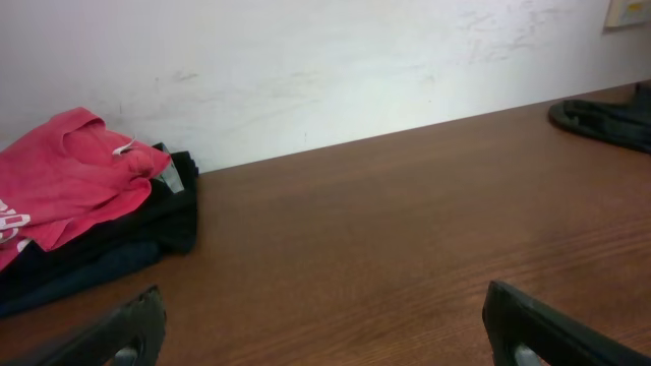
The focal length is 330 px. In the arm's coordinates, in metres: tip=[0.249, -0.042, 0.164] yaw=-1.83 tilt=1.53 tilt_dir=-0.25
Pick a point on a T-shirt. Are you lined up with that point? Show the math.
T-shirt: pixel (73, 184)
Spot straight below the gripper: below the image
Gap right in the image: about -0.293 m
Gap up in the image: about 0.251 m
Image right, in the arm's axes = (cos(yaw), sin(yaw)) = (cos(-1.83), sin(-1.83)) = (-0.256, -0.967)
Image up, in the arm's axes = (-sin(yaw), cos(yaw)) = (0.967, -0.256)
Move = gap right * image right + gap up * image up = -0.293 * (-0.256, -0.967) + 0.251 * (0.967, -0.256) = (0.318, 0.219) m
Goal = tip + move = (0.249, -0.042) + (0.318, 0.219) = (0.567, 0.177) m
Length of the move = sqrt(0.318^2 + 0.219^2) = 0.386 m
Lined up (within 0.02 m)? 0.386 >= 0.02, so no
